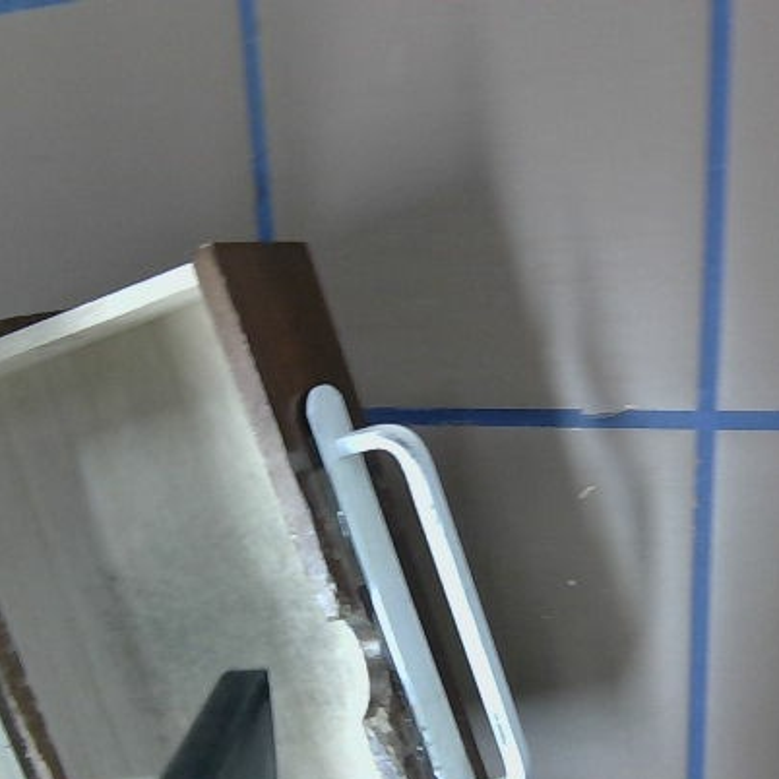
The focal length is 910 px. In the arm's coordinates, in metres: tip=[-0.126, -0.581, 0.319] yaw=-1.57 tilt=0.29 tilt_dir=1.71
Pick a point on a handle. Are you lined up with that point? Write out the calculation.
Handle: pixel (343, 444)
Where the gripper would land: (692, 389)
Gap right in the picture ≈ -0.116 m
Gap up in the picture ≈ 0.001 m
Picture right, in the arm's axes = (cos(yaw), sin(yaw)) = (cos(-1.57), sin(-1.57)) = (0.001, -1.000)
Picture up, in the arm's axes = (-sin(yaw), cos(yaw)) = (1.000, 0.001)
Move = gap right * picture right + gap up * picture up = -0.116 * (0.001, -1.000) + 0.001 * (1.000, 0.001) = (0.001, 0.116) m
Goal = tip + move = (-0.126, -0.581) + (0.001, 0.116) = (-0.125, -0.465) m
Length of the move = sqrt(0.001^2 + 0.116^2) = 0.116 m
Lined up (within 0.02 m)? 0.116 >= 0.02, so no
